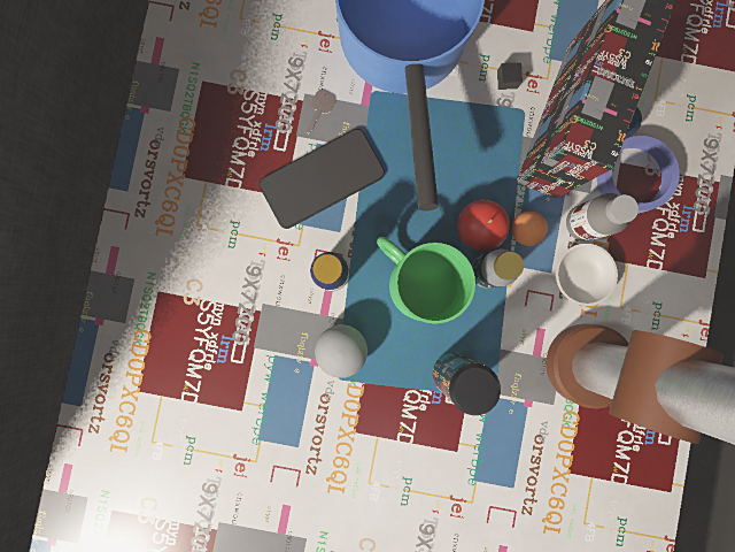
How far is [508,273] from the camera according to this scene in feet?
1.95

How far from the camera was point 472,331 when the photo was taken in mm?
698

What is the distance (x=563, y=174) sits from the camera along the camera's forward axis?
0.62 meters

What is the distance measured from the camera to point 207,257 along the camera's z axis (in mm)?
697

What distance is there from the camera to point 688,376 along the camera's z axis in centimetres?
45.8

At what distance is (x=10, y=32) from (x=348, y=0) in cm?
38.6

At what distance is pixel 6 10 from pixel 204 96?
0.717 feet

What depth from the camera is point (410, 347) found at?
2.283 ft

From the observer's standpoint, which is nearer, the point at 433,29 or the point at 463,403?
the point at 463,403

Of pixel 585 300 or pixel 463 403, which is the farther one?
pixel 585 300

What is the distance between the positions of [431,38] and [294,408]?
50.2 centimetres

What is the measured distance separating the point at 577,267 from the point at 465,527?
13.93 inches

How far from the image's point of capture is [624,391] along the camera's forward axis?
1.676 ft

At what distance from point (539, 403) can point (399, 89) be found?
433 millimetres

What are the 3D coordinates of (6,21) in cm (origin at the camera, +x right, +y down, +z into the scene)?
(-37.1, -26.2, 56.8)

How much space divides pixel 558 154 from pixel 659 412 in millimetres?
265

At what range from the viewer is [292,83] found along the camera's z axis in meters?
0.71

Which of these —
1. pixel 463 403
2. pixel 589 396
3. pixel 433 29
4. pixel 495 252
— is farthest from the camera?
pixel 433 29

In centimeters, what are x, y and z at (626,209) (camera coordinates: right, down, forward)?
(28.2, -7.2, 60.1)

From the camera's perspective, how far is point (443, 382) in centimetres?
60.1

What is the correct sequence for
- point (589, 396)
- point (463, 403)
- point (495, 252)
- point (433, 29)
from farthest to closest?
point (433, 29), point (589, 396), point (495, 252), point (463, 403)

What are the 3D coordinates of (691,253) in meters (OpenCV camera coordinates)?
(0.416, -0.029, 0.709)
